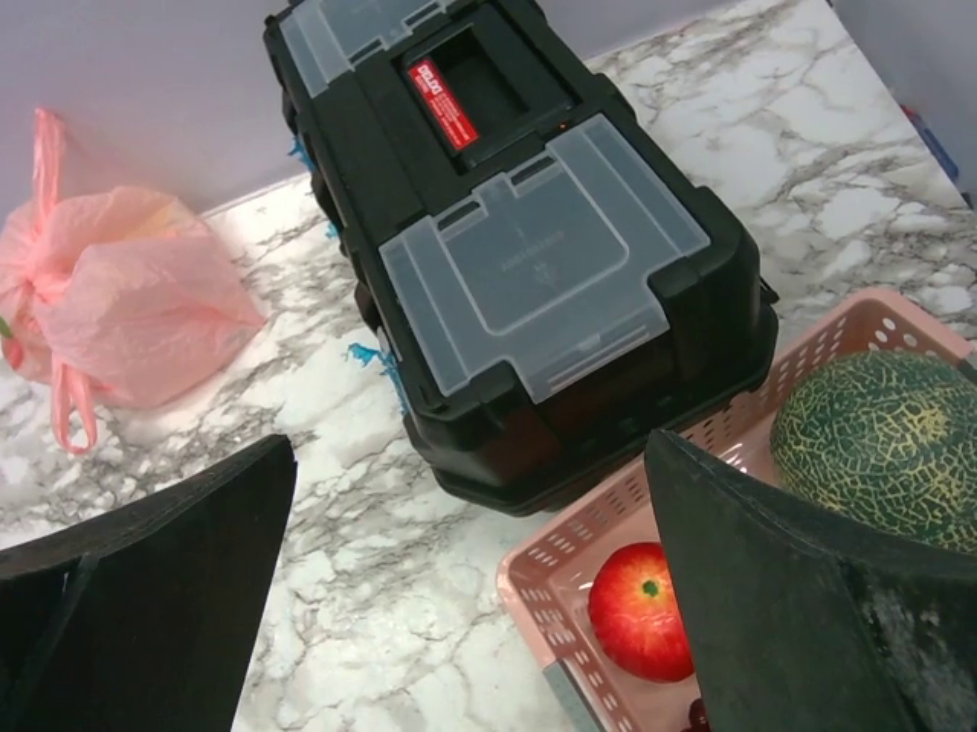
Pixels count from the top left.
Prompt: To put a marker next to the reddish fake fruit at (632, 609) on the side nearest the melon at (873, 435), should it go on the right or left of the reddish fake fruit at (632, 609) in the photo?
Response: right

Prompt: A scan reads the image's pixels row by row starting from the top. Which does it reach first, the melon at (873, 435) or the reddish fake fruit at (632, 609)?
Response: the melon

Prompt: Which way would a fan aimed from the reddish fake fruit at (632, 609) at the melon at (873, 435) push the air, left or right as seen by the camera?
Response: right

